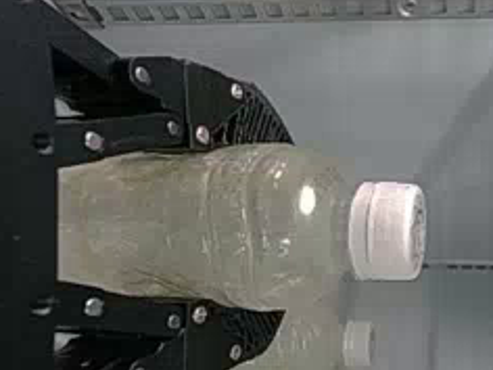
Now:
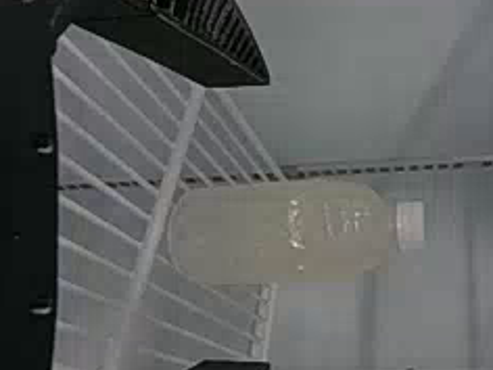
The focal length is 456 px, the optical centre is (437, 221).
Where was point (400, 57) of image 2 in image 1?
[367, 179]
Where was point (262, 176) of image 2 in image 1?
hidden
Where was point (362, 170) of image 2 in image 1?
hidden
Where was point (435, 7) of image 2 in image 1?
[397, 145]
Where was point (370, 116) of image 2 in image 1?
hidden
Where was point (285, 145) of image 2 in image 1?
hidden
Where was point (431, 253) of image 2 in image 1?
[394, 349]
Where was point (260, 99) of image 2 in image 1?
hidden
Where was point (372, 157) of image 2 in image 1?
hidden
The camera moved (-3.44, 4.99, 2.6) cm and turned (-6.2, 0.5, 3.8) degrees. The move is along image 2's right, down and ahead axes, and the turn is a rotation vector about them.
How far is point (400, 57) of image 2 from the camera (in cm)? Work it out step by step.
Match in image 1: (367, 179)
Lens distortion: small
With the camera's turn undone = (367, 179) rotated by (6.2, -0.5, -3.8) degrees = (357, 133)
Parallax in y = 133 − 57 = 76 px
Pixels from centre = 133 − 221 = -88 px
Depth = (focal length × move down − pixels from centre × move ahead) ÷ parallax = (456 × 4.99 − (-88) × 2.6) ÷ 76 = (2275.44 − (-228.8)) ÷ 76 = 2504.24 ÷ 76 = 33.0 cm
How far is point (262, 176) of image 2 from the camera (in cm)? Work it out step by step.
Match in image 1: hidden, so can't triangulate
Depth ≈ 42.7 cm
